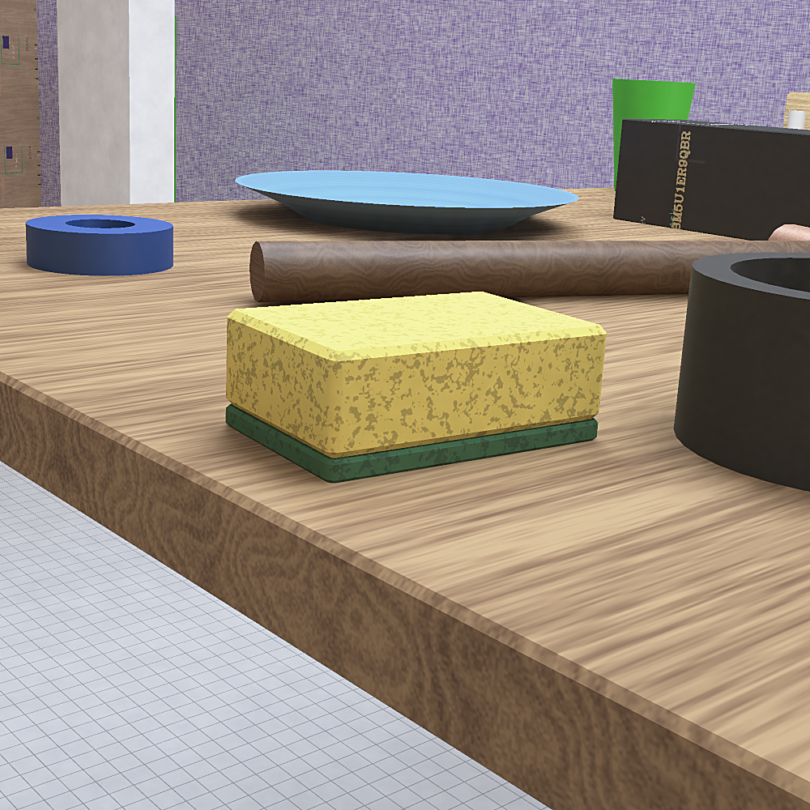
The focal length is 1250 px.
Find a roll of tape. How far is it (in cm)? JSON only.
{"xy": [99, 246], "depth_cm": 55.8}
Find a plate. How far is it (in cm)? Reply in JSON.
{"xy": [406, 194], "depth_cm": 89.3}
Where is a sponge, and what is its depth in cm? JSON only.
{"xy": [411, 381], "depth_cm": 30.6}
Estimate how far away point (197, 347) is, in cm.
43.5
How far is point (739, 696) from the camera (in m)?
0.208
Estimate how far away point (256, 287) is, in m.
0.516
